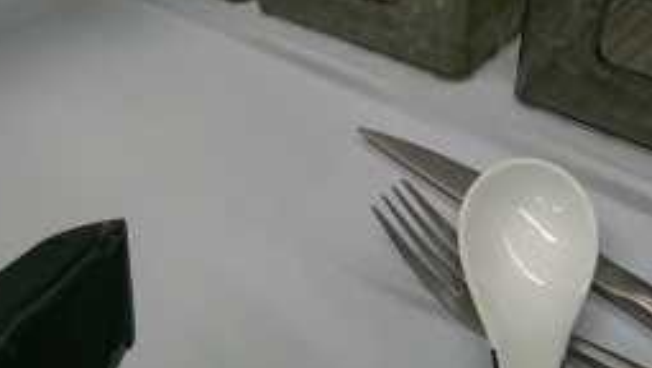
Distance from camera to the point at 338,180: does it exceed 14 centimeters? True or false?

True

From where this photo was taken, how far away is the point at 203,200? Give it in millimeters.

227 millimeters

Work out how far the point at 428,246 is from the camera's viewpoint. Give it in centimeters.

19.3 centimeters

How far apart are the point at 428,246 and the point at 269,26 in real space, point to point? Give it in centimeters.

18.5 centimeters

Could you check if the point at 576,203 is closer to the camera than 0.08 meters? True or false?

False

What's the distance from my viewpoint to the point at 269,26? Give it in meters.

0.323 meters

